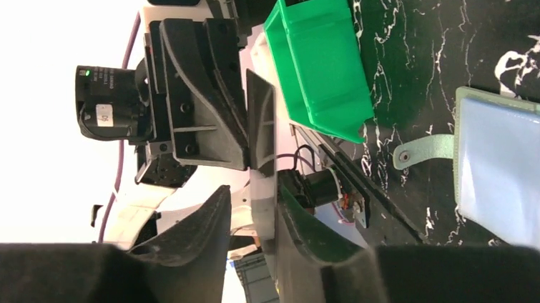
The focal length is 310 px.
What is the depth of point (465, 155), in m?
0.224
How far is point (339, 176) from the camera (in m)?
0.564
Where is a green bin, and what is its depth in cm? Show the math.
Location: (310, 35)
Endpoints: (303, 2), (334, 136)
Span in pixels = sqrt((334 - 303)^2 + (136 - 2)^2) = 138 px
Physical span: about 15.1 cm
Distance = focal length * physical span / span in pixels = 310 * 15.1 / 138 = 33.9 cm
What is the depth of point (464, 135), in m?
0.220
